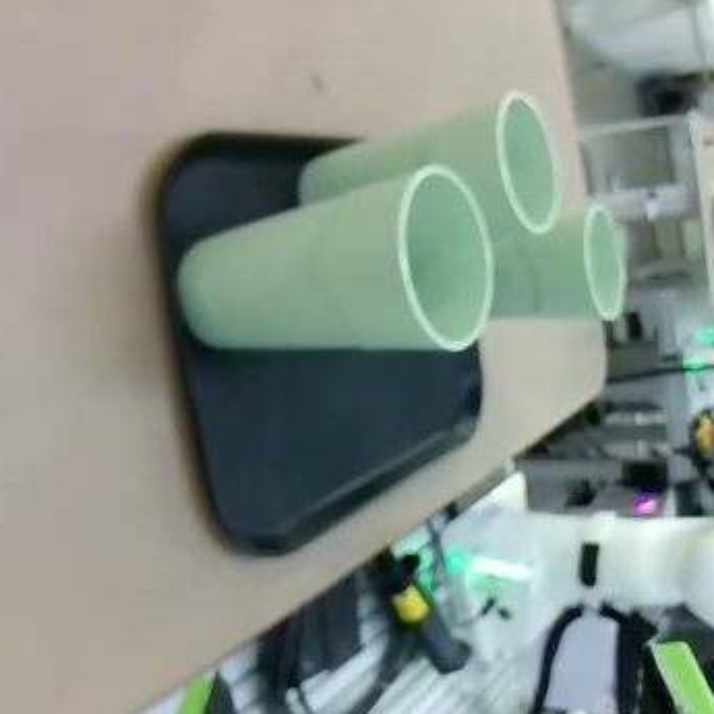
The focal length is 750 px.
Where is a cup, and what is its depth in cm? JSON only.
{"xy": [381, 265], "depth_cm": 32.1}
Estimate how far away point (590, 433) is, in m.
2.535
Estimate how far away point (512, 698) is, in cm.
108.9
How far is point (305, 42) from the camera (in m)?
0.508
